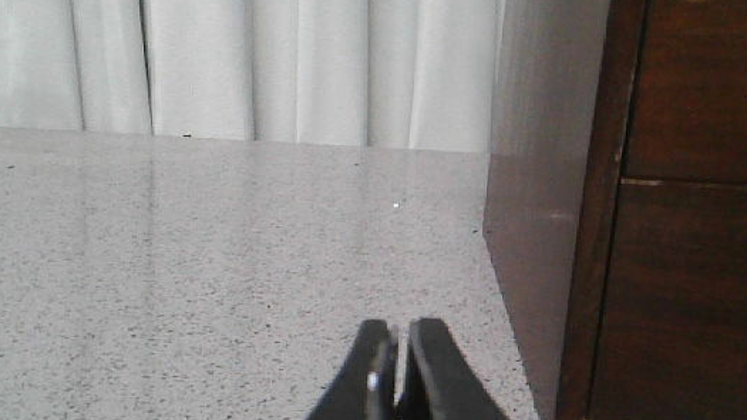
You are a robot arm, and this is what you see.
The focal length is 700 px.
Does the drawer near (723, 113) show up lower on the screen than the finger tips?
no
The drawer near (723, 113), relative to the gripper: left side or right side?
right
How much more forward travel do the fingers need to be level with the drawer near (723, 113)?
14.1 centimetres
